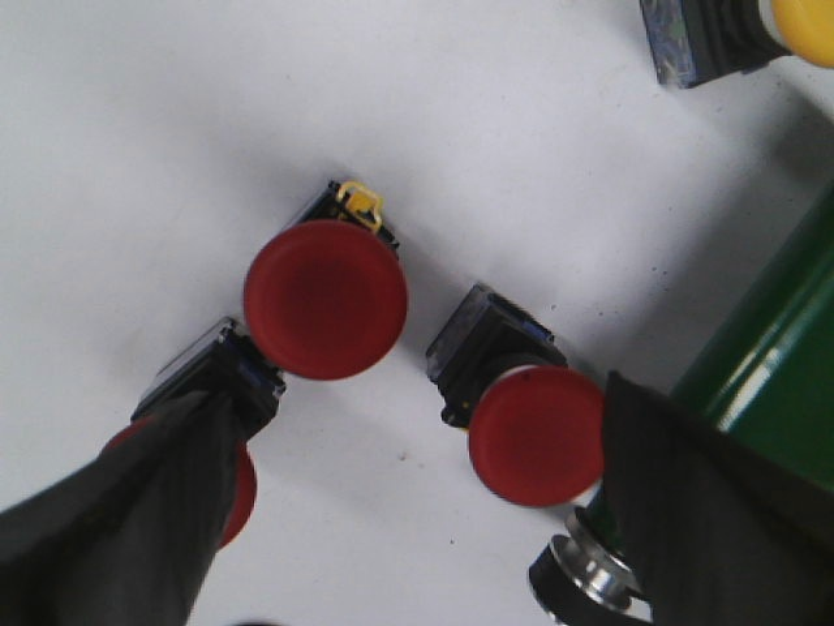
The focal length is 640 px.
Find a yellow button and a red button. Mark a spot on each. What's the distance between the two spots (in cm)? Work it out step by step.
Yellow button: at (815, 31), depth: about 15.0 cm
Red button: at (326, 296), depth: about 14.9 cm
Offset in the image plane: about 13.0 cm
Depth offset = 15.0 - 14.9 = 0.1 cm
Total distance = sqrt(offset in the image plane^2 + depth offset^2) = sqrt(13.0^2 + 0.1^2) = 13.0 cm
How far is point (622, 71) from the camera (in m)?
0.220
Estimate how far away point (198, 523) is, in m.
0.096
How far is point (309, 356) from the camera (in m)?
0.151
